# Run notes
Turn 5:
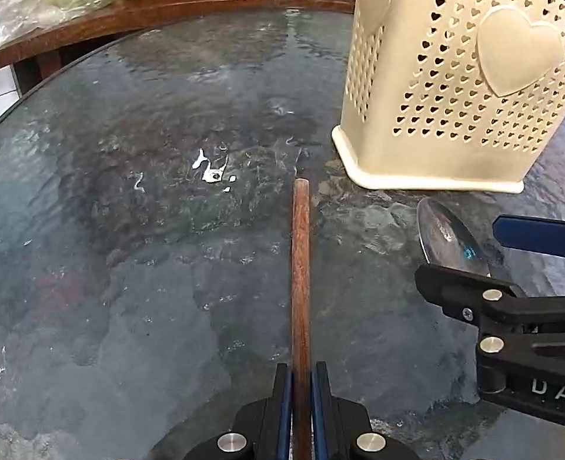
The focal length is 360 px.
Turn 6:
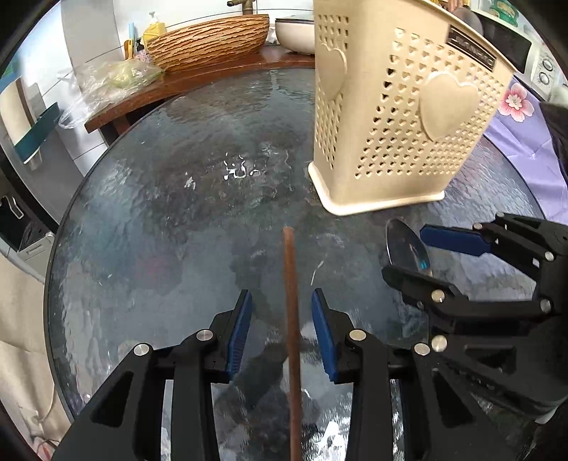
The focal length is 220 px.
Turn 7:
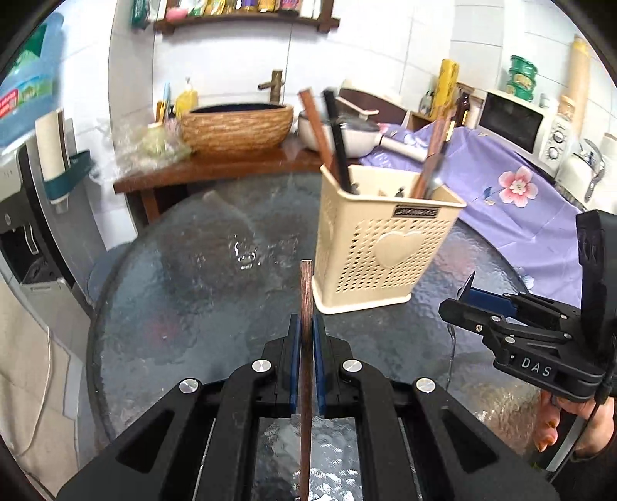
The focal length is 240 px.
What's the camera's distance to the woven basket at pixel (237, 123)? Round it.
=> 54 centimetres
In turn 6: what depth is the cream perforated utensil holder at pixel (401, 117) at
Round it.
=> 9 centimetres
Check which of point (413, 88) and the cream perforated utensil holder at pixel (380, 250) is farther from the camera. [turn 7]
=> Point (413, 88)
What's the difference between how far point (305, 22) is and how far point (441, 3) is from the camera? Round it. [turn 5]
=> 32 centimetres
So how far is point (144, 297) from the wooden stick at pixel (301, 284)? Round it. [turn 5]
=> 7 centimetres
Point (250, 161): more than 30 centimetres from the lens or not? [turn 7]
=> Yes
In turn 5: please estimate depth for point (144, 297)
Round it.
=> 15 centimetres
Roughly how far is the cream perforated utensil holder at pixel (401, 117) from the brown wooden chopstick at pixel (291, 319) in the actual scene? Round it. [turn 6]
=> 13 centimetres
